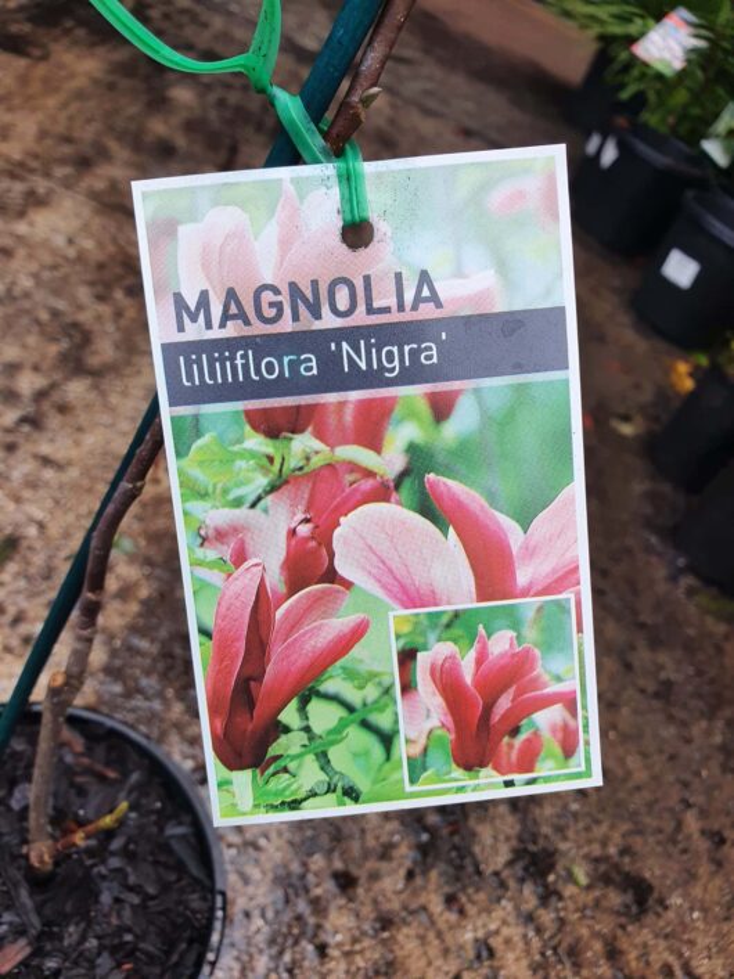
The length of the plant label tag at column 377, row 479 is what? 0.142m
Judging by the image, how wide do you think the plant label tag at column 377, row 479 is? 0.090m
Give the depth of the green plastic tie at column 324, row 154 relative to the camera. 0.309m
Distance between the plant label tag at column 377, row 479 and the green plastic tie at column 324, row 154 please 0.071m
